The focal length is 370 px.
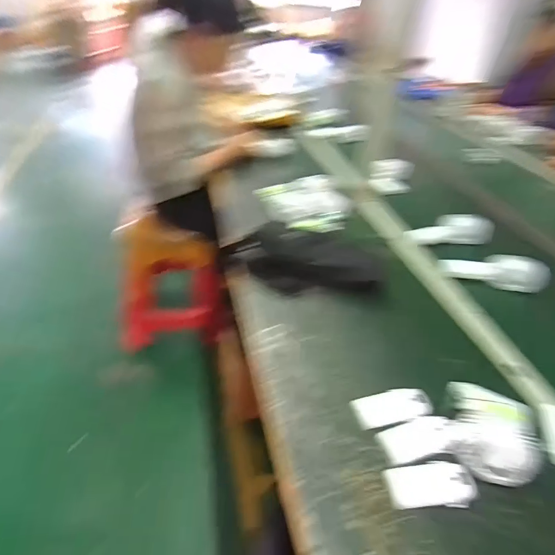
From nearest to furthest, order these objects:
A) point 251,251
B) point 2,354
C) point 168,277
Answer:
point 251,251 → point 168,277 → point 2,354

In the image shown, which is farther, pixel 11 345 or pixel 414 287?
pixel 11 345

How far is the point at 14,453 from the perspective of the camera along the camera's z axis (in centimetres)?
167.5

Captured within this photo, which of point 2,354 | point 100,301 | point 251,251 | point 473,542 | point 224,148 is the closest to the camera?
point 473,542

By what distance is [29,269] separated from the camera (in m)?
2.06

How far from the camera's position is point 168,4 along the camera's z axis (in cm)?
112.3

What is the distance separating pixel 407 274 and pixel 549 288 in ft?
2.16

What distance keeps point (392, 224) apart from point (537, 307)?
2.060 ft

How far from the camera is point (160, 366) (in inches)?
57.82

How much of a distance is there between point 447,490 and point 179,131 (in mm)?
1064

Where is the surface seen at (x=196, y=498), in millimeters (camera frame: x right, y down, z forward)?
(-220, 601, 1010)

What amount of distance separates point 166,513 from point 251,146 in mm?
1112

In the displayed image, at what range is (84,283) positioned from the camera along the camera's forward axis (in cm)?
223.0

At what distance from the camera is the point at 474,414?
1.675ft

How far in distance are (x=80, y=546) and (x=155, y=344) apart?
27.41 inches

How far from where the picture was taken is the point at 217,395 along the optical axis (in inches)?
53.61

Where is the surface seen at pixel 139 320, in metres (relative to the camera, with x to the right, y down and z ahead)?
(-0.556, 0.172, 1.493)

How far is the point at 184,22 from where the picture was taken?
1.08 meters

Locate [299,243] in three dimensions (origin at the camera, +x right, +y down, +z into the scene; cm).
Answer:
(4.5, -6.9, 76.7)

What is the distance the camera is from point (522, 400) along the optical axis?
0.58 metres

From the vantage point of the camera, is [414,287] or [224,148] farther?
[224,148]

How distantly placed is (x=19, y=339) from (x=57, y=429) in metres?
0.51

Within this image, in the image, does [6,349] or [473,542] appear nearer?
[473,542]
